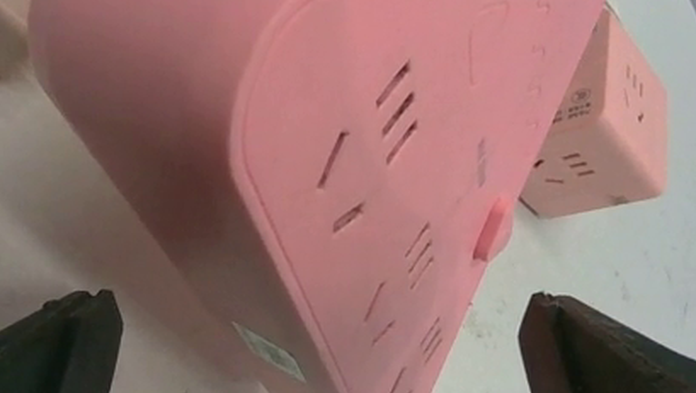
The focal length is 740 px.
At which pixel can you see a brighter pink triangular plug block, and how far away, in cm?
(330, 145), 8.6 cm

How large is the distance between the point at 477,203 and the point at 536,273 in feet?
0.655

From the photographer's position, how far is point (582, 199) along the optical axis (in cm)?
32.4

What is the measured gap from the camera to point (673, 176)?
0.499m

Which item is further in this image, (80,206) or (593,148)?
(593,148)

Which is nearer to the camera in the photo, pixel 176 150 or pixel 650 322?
pixel 176 150

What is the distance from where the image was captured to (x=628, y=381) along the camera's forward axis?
97mm

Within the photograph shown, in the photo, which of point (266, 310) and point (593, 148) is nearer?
point (266, 310)

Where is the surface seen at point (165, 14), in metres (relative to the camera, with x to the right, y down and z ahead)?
(-0.018, -0.018, 0.073)

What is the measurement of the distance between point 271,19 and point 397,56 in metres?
0.027

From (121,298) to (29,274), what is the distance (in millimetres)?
25

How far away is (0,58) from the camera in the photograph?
6.27 inches

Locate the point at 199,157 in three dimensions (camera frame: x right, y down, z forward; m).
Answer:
(-0.015, -0.004, 0.074)

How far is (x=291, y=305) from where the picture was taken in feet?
0.323

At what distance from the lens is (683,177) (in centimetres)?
51.6

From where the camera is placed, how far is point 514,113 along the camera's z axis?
14.7 cm

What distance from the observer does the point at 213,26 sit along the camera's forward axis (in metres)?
0.070
